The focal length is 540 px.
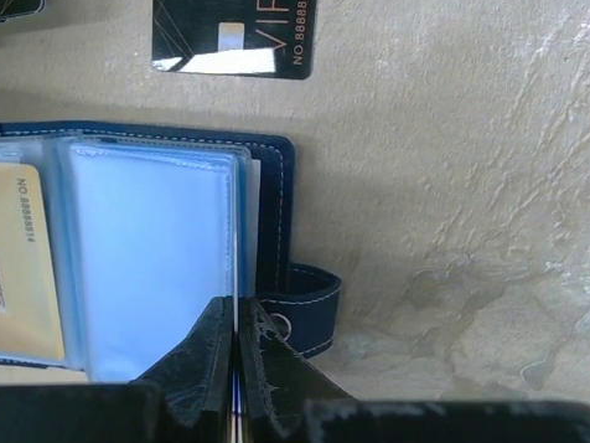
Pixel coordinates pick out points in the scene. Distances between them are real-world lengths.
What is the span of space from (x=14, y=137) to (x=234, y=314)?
10.3 cm

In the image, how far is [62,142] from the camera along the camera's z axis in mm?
171

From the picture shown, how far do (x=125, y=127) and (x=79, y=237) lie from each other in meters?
0.04

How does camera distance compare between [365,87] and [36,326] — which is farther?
[36,326]

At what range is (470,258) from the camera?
16.5 centimetres

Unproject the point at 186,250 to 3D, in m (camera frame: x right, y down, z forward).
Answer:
(-0.035, 0.009, 0.172)

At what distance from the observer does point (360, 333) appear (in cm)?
18.0

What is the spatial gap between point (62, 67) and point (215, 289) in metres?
0.10

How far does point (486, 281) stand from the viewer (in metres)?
0.17

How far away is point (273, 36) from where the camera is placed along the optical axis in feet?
0.54

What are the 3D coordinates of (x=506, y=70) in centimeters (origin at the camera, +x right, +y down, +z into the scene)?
(5.6, -4.1, 15.0)

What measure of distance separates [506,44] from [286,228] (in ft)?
0.26

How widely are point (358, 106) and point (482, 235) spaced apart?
5.2 centimetres

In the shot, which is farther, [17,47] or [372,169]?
[17,47]

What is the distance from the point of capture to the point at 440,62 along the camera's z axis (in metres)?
0.15

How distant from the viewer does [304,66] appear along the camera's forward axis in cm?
16.3

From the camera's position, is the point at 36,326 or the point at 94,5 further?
the point at 36,326

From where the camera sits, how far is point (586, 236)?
0.509 ft

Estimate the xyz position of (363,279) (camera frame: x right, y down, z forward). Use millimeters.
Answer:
(21, 19, 175)

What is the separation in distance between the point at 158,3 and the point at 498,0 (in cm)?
10.1

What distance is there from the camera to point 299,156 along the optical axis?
170mm
